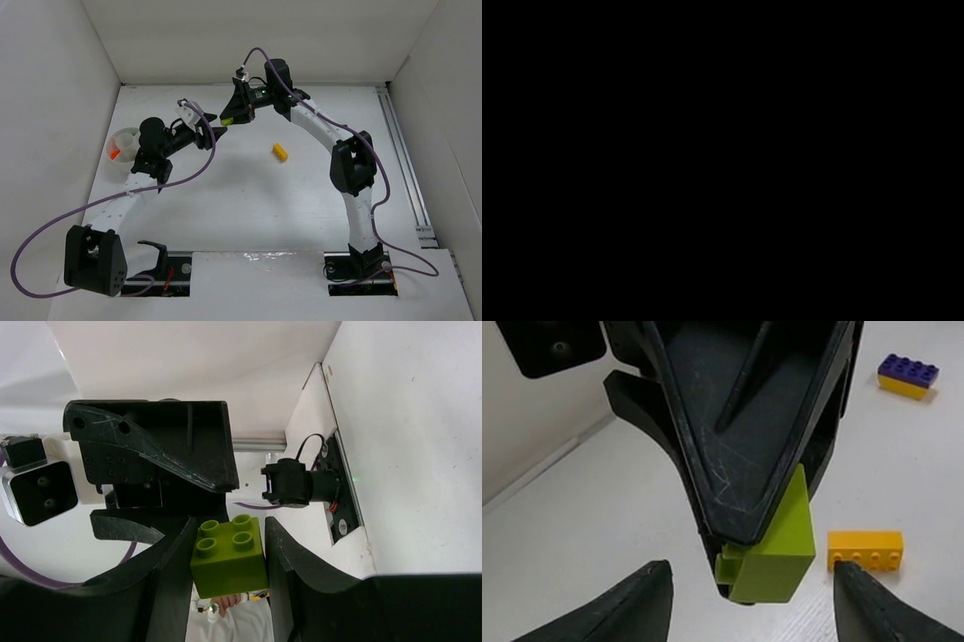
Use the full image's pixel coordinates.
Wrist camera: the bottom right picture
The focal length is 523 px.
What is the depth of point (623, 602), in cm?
10.9
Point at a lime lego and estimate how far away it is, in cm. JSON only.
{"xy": [772, 548], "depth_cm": 14.2}
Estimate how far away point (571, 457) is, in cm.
57.9
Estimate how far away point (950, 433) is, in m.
0.569
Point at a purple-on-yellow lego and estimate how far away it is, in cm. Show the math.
Position in the image: (908, 376)
Edge pixels: (878, 369), (933, 385)
Size in the image = sqrt((933 - 878)^2 + (385 - 369)^2) = 57 px
True size: about 6.6 cm
Distance = focal length * true size / size in the image = 523 * 6.6 / 57 = 60.6 cm
